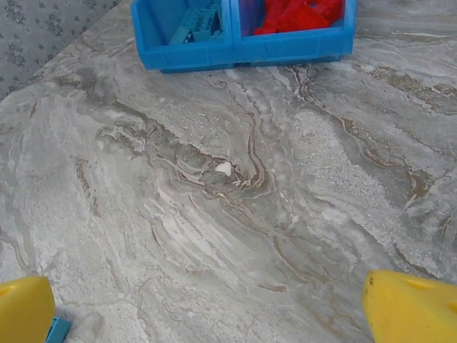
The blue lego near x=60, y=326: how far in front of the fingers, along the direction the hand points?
0.14 m more.
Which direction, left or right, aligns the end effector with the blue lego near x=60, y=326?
Left, no doubt.
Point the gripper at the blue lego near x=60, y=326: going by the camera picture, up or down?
Down from the camera's view.
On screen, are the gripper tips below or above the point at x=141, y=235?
The gripper tips appear below the point at x=141, y=235 in the frame.
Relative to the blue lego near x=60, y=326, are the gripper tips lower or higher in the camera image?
The gripper tips are higher in the camera image.
